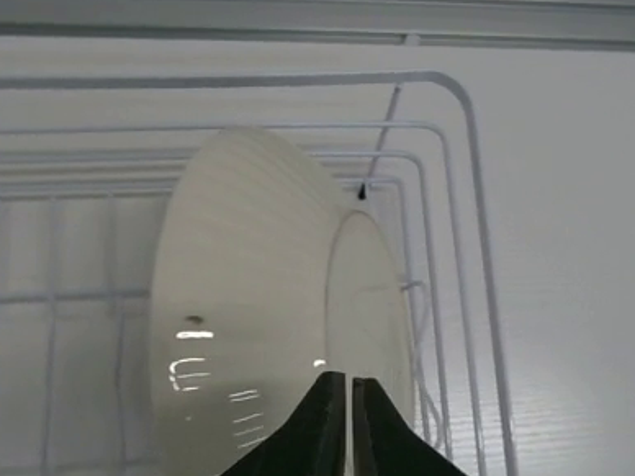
In camera coordinates, point <279, 216> has a depth of 0.227m.
As far as I can tell, point <571, 341> is 0.393m from the camera.
In this image, the depth of point <576, 372> is roughly 0.387m.
From where the picture was taken, point <207, 414> is about 0.189m away.
For point <256, 223> versus point <455, 187>, the deeper object is point <455, 187>.
From the lens, point <490, 301> is about 0.395m away.
